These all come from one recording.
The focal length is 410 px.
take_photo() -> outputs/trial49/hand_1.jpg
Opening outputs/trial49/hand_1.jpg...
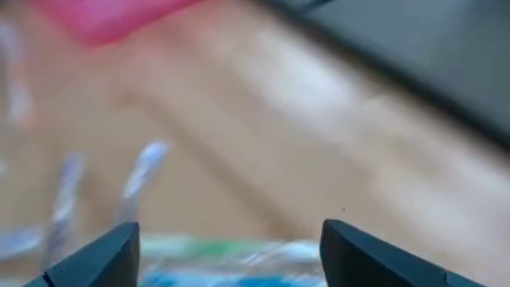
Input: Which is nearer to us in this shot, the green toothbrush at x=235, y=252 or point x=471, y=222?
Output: the green toothbrush at x=235, y=252
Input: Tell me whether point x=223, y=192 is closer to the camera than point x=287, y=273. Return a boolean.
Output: false
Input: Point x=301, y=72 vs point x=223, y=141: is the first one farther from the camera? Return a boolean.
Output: true
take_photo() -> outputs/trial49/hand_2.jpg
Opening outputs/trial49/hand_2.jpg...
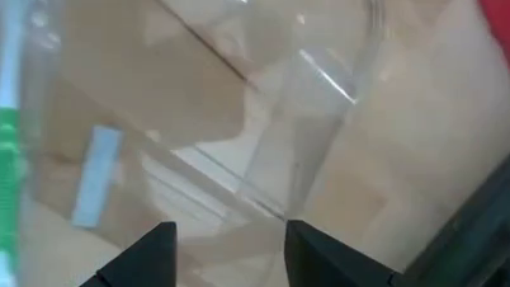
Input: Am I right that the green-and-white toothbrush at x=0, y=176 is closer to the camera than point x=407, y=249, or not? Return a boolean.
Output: true
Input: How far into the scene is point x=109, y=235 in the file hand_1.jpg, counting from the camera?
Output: 9.0 centimeters
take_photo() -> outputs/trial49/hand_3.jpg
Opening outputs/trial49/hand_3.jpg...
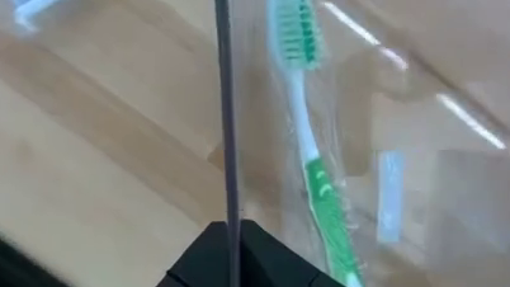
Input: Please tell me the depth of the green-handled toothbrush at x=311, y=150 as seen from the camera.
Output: 17.7 centimeters
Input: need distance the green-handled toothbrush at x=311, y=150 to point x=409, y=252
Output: 6.2 centimeters
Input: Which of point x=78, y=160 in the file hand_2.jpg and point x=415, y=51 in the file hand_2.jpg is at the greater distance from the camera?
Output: point x=415, y=51 in the file hand_2.jpg
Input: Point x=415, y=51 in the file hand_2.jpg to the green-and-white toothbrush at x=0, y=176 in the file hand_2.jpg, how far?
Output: 16.3 centimeters
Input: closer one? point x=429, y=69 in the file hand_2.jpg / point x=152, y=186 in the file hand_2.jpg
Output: point x=152, y=186 in the file hand_2.jpg
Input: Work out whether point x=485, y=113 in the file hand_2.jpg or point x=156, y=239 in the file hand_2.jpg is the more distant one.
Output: point x=485, y=113 in the file hand_2.jpg
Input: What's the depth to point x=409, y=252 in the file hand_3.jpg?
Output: 18.4 centimeters
